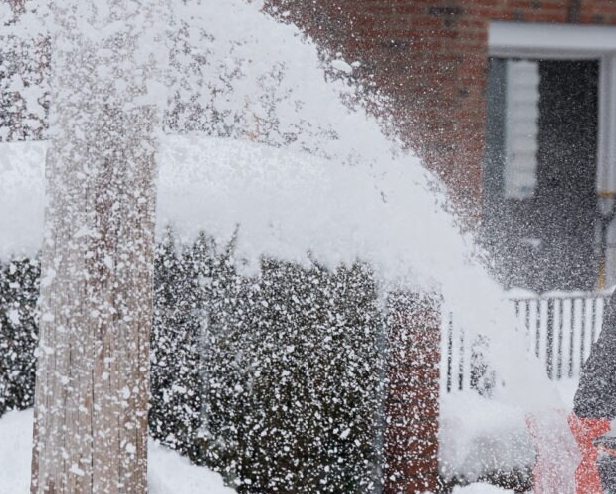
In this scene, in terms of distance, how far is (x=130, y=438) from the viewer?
8.13 metres

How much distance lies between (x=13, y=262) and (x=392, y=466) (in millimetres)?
2649

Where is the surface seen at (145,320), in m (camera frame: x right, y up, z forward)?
(-0.45, -0.20, 8.15)

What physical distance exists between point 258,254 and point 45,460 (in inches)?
191

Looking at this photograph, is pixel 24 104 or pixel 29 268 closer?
pixel 29 268

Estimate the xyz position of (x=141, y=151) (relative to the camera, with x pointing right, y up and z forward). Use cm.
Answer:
(-46, 26, 805)

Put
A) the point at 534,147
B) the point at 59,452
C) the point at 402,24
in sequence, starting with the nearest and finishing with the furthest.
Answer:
the point at 59,452, the point at 402,24, the point at 534,147

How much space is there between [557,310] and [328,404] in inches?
124

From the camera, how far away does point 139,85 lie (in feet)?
26.2

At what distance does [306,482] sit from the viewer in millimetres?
13791

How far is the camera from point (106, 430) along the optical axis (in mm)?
7976

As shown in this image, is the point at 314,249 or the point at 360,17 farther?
the point at 360,17

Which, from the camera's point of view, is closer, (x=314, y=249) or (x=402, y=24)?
(x=314, y=249)

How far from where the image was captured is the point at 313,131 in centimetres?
1527

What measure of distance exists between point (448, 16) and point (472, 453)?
265 inches

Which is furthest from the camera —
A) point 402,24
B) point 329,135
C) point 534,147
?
point 534,147

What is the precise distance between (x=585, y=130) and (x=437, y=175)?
18.1 ft

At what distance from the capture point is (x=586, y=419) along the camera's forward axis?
8.37 meters

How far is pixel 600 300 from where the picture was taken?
17.0 meters

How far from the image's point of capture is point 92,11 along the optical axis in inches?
310

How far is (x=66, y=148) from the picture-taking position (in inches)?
312

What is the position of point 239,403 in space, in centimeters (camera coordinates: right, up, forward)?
(-32, -72, 1336)

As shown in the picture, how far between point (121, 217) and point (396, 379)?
626cm
